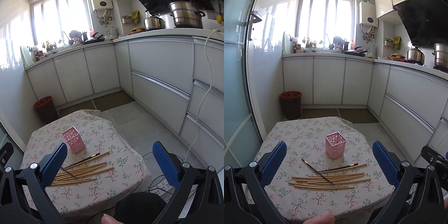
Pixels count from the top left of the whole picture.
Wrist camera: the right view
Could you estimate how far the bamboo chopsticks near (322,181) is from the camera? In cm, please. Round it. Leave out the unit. 36
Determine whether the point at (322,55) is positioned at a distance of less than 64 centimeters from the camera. no
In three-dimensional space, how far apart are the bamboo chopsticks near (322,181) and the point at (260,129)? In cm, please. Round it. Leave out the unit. 46
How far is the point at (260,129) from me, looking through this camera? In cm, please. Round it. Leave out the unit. 51
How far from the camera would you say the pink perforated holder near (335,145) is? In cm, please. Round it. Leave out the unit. 44
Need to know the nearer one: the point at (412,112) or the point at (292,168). point at (292,168)
